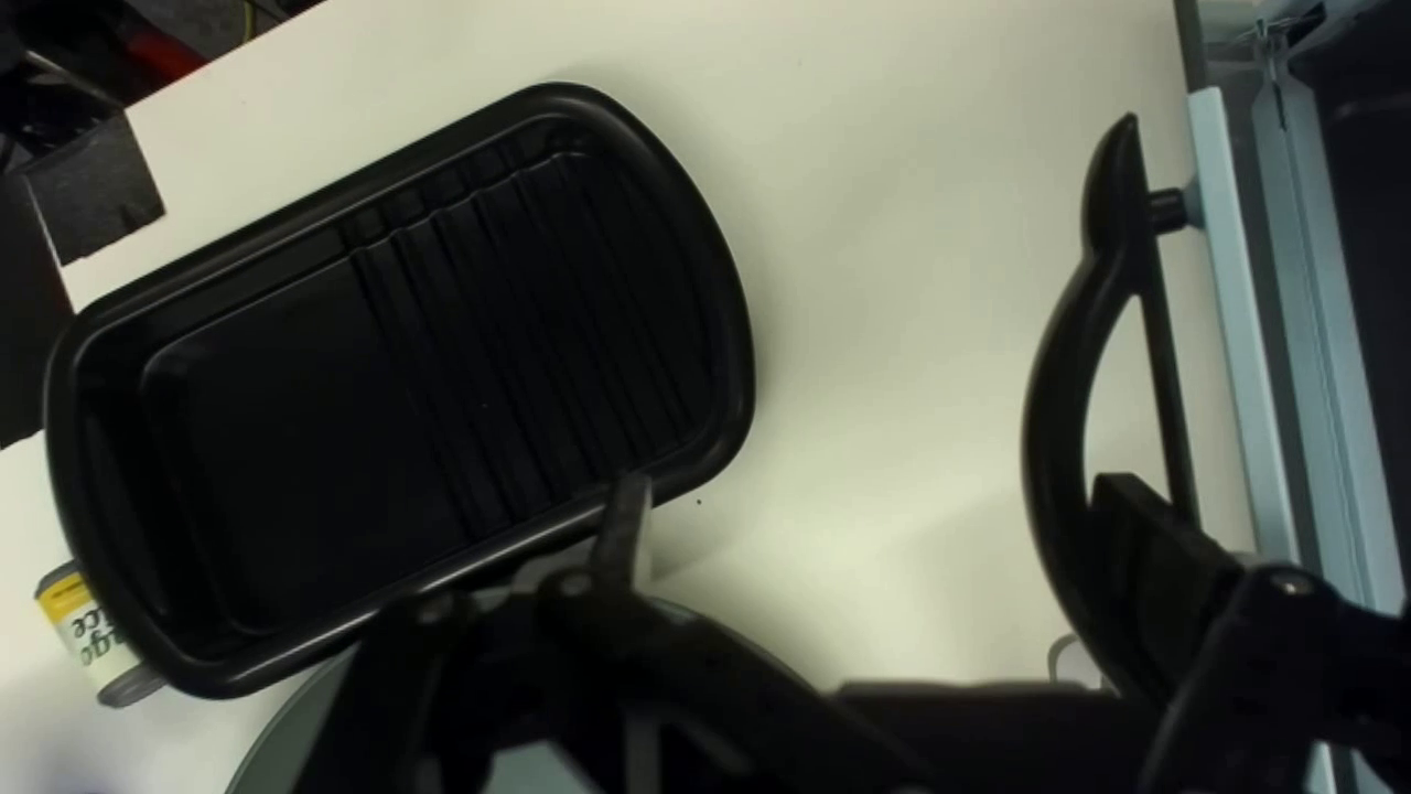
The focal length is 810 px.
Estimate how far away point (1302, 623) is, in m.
0.105
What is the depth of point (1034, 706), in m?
0.094
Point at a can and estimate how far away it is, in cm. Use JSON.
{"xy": [101, 634], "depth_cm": 29.2}
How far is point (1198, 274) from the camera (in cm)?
29.1
